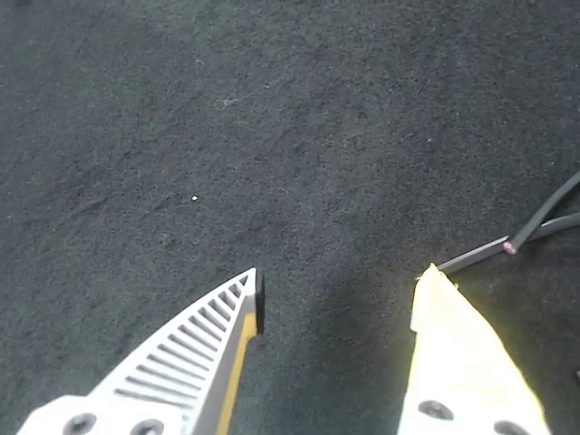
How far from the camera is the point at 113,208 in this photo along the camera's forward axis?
0.188 metres

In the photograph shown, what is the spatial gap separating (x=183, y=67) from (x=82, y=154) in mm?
65

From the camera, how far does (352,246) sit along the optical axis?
0.167 meters

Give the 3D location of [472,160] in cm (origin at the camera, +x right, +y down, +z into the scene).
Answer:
(8.0, -2.1, 17.2)

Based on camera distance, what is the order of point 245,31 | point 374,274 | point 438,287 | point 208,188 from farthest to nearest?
point 245,31, point 208,188, point 374,274, point 438,287

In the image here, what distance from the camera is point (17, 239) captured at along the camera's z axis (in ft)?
0.620

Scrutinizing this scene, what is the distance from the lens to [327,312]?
0.160m

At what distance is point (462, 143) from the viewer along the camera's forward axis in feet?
0.573

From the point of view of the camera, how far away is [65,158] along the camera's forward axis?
7.87 inches

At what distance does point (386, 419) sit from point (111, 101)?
0.188 metres

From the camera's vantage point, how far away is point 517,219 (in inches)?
6.37

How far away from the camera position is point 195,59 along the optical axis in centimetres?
20.9

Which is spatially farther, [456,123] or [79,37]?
[79,37]

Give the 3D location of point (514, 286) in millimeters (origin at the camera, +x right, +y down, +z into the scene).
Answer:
(87, 28, 154)

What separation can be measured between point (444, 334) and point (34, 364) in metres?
0.160

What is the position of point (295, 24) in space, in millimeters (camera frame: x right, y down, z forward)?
(8, -94, 207)

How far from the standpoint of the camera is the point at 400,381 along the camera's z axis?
149mm

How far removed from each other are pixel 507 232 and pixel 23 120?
0.231 m

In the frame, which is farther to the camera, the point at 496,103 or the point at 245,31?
the point at 245,31

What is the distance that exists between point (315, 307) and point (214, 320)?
0.212 ft

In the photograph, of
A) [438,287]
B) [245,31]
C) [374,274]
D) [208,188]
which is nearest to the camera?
[438,287]

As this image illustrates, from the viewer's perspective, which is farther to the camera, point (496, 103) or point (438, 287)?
point (496, 103)

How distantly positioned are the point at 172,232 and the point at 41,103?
0.345ft
